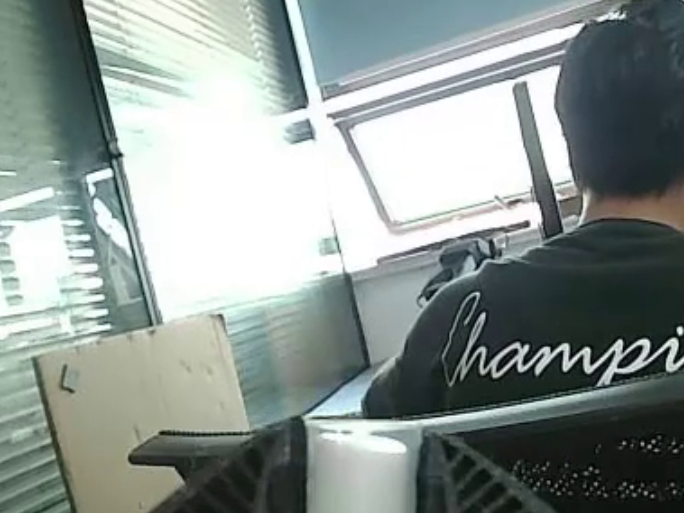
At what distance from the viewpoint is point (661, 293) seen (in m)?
0.622

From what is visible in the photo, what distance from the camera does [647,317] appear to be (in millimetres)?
615

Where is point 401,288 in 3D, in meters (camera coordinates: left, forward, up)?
(-0.169, 2.299, -0.089)

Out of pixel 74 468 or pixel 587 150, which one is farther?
pixel 74 468

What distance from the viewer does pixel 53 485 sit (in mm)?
1140

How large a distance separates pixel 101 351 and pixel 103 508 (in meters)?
0.216

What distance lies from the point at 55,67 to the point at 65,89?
0.036m

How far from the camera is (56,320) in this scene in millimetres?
1236

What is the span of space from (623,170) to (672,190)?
0.045 meters

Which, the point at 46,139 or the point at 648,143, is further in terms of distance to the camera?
the point at 46,139

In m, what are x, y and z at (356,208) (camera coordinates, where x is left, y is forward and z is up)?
(-0.042, 2.351, 0.137)

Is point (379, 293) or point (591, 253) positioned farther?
point (379, 293)

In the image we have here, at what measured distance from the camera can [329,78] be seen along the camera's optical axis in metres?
2.234

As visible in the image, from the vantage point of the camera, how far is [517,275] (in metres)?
0.699

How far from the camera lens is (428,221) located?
233.6 centimetres

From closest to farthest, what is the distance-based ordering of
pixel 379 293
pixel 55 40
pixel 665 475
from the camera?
pixel 665 475, pixel 55 40, pixel 379 293

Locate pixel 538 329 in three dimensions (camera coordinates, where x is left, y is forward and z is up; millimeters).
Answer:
(-160, 649, -59)

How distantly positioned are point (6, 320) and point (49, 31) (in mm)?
512

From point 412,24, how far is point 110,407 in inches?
54.25

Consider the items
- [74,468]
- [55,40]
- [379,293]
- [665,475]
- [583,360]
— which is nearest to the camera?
[665,475]

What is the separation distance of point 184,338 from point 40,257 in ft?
0.829

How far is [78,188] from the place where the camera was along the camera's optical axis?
1353mm

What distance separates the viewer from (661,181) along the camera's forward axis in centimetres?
70.3
